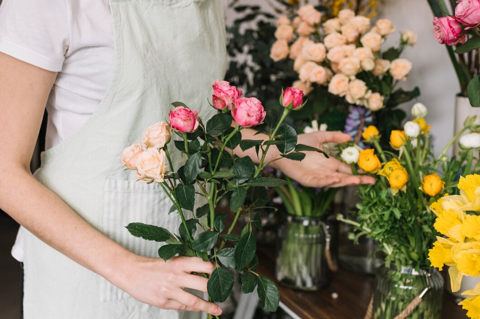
[INFO] width of the bouquet of roses at 217,182 in scene: 0.24 m
[INFO] the green leaf at 149,232 real-world length: 0.08 m
[INFO] closer: the clear glass vase at 302,253 or the pink rose bud at 248,112: the pink rose bud
[INFO] grip width for the pink rose bud at 248,112: 0.05 m
[INFO] required jaw opening for the clear glass vase at 302,253: 0.11 m
[INFO] depth reading for the bouquet of roses at 217,182: 1.21 m
